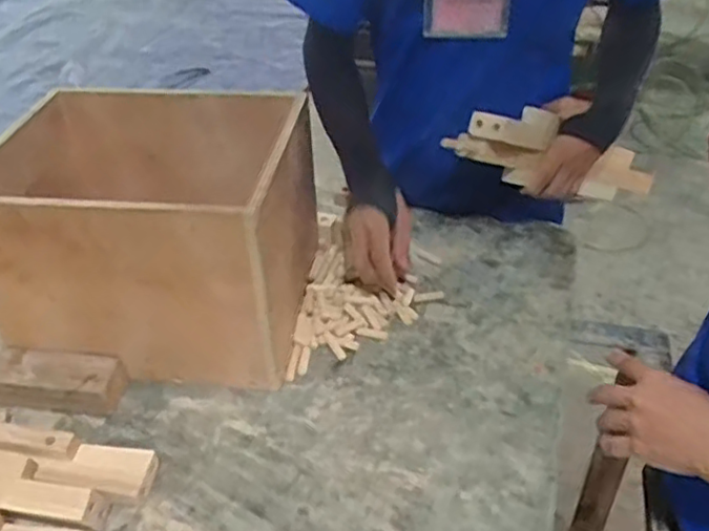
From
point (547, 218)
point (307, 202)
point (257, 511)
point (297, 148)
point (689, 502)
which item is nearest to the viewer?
point (689, 502)

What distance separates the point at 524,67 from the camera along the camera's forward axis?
822 mm

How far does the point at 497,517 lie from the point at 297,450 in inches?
7.97

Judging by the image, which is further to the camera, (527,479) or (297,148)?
(297,148)

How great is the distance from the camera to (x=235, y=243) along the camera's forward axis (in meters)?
0.630

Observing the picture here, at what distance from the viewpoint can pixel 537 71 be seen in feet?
2.717

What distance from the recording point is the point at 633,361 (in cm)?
61.4

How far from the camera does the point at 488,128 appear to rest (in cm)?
81.6

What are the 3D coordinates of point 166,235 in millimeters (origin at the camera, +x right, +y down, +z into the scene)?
(-174, -28, 633)

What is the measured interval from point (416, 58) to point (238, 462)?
52.6 cm

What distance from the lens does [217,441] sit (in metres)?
0.707

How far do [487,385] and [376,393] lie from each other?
0.122 m

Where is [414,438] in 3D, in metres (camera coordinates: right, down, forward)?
(0.061, 0.176, 0.706)

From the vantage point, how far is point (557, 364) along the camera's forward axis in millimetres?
800

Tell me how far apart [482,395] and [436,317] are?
0.131 metres

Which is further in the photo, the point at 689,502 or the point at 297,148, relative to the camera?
the point at 297,148

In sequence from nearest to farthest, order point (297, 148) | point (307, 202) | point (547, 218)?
point (297, 148), point (307, 202), point (547, 218)

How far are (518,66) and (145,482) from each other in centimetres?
61.8

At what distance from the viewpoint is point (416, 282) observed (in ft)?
2.911

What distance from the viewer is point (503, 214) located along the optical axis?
986mm

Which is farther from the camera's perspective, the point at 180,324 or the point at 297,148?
the point at 297,148

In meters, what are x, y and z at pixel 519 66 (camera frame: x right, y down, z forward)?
(0.195, -0.236, 0.824)

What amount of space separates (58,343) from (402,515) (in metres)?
0.408
